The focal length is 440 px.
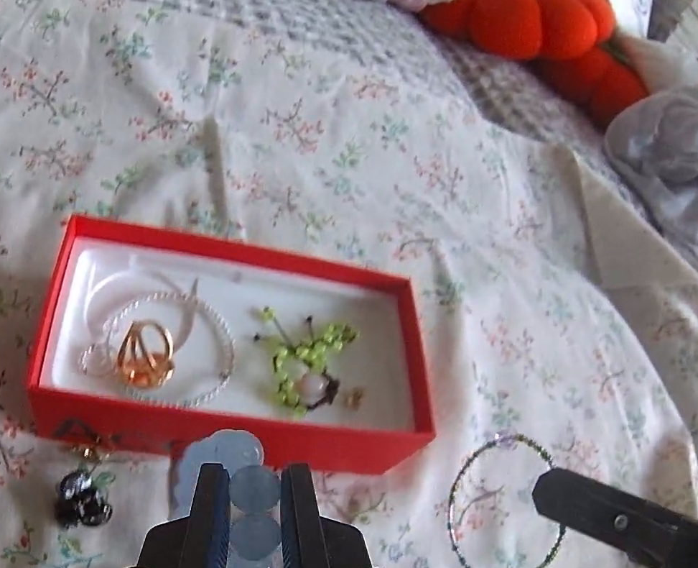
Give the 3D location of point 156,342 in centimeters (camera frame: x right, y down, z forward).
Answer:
(-8.8, 2.6, 22.9)

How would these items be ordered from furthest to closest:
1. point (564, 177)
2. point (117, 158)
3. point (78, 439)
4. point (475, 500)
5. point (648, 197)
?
point (648, 197), point (564, 177), point (117, 158), point (475, 500), point (78, 439)

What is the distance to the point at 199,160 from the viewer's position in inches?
14.76

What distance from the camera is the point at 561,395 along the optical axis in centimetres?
38.8

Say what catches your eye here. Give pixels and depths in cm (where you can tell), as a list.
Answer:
- red box (332, 447): 23.0 cm
- pale blue bead bracelet (252, 489)
- silver chain (213, 346)
- black bead charm (82, 497): 18.7 cm
- gold ring (146, 354)

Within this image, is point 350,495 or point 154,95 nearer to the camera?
point 350,495

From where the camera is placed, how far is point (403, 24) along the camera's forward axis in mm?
726

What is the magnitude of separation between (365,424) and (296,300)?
73mm

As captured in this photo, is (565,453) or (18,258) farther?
(565,453)

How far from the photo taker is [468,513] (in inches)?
11.25

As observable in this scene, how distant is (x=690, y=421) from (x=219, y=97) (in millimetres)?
538

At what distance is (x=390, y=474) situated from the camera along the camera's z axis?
274 mm

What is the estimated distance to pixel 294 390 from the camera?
238 millimetres

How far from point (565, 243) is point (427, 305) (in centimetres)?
28.2

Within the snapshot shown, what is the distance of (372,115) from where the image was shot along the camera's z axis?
0.493 meters

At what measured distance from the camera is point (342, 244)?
369 millimetres

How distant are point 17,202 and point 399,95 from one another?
37.7 cm

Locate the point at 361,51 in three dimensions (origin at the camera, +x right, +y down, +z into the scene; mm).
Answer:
(21, -251, 534)
